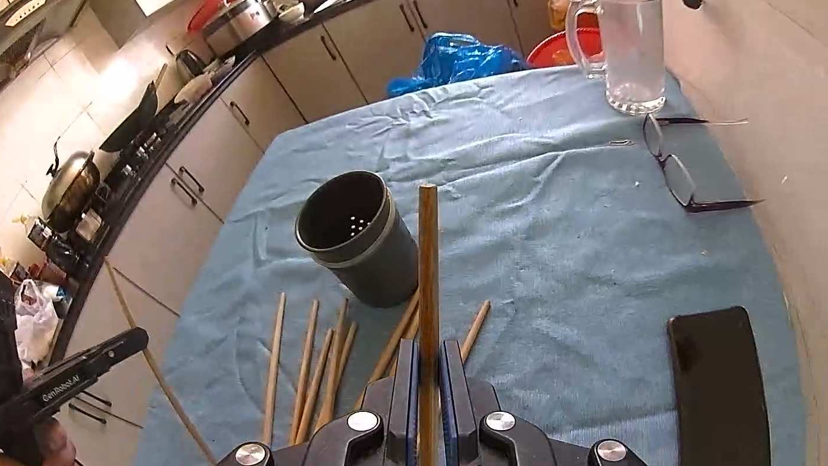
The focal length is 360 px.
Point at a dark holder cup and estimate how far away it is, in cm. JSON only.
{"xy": [365, 235], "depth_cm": 25.3}
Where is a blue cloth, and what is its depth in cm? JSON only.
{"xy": [561, 222], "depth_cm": 31.2}
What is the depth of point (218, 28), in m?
1.190
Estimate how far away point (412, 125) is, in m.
0.490
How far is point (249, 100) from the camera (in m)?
1.298
